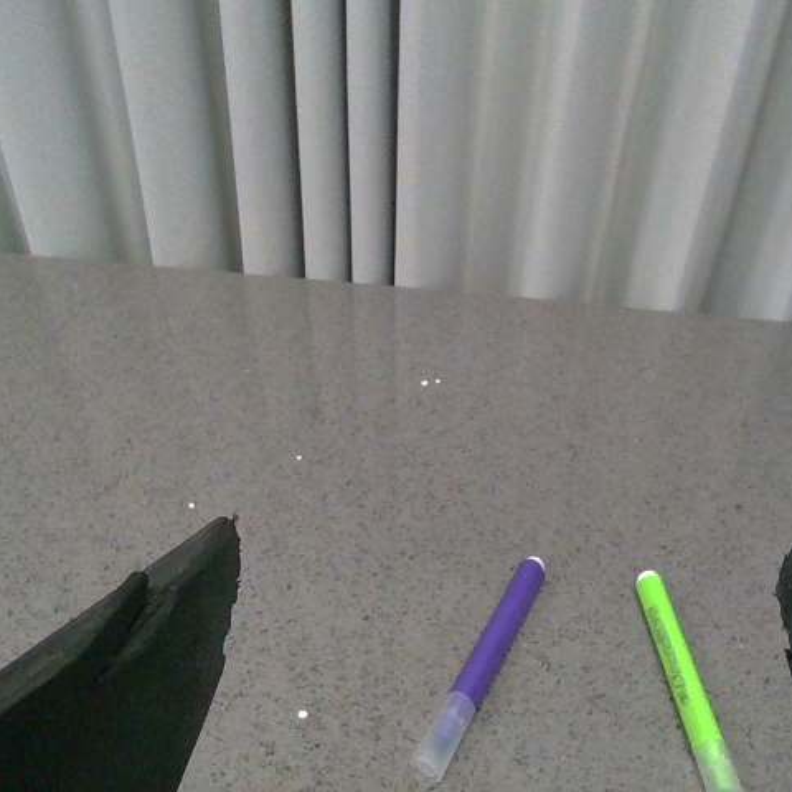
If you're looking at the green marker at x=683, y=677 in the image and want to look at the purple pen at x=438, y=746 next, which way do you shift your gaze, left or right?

Left.

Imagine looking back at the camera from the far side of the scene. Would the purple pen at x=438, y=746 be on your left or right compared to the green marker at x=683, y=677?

Right.

